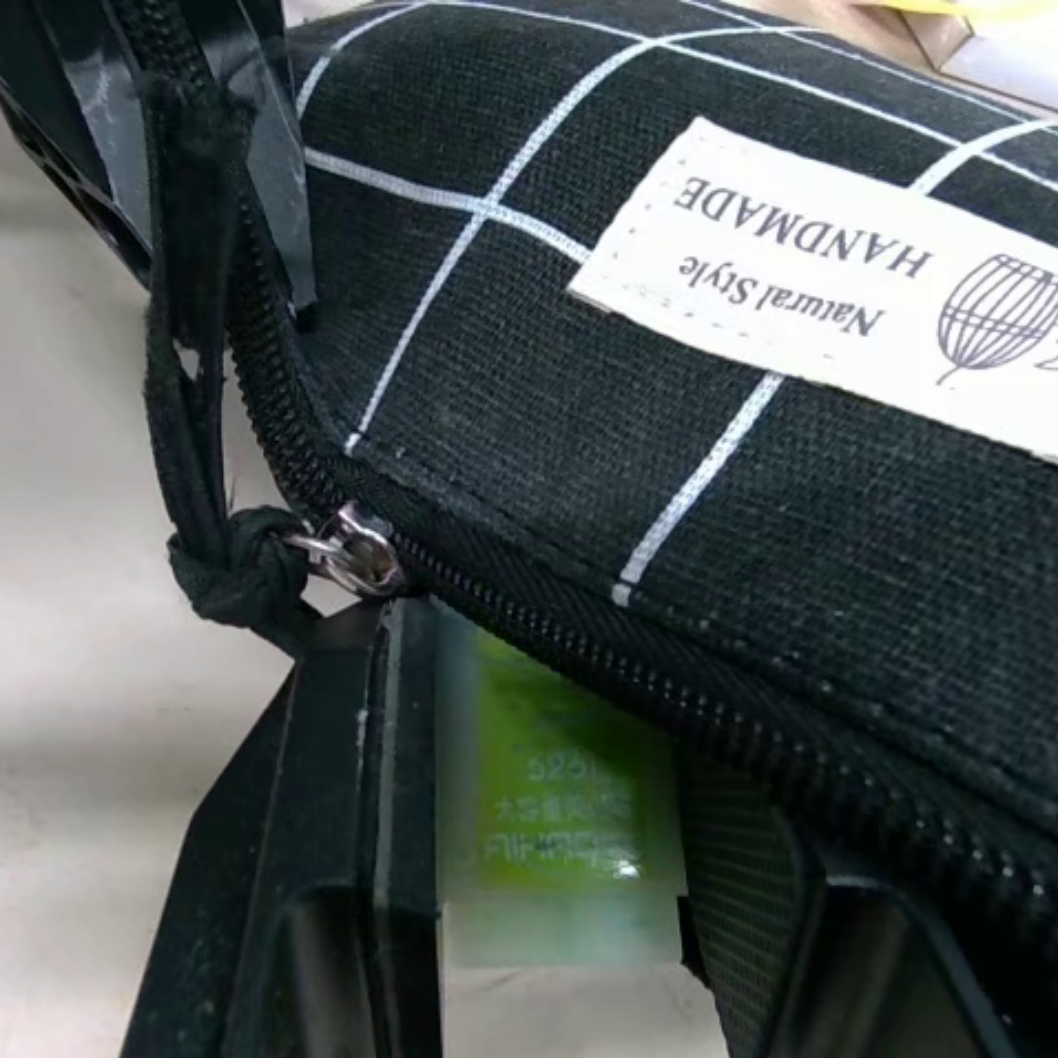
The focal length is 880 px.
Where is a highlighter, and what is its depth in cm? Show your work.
Position in the image: (556, 833)
Opposite edges: (561, 678), (561, 963)
Size in the image = 963 - 678 = 285 px
True size ~ 2.5 cm
Distance = focal length * true size / size in the image = 880 * 2.5 / 285 = 7.7 cm
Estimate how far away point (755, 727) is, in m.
0.066
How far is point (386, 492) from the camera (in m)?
0.086
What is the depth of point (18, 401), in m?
0.168
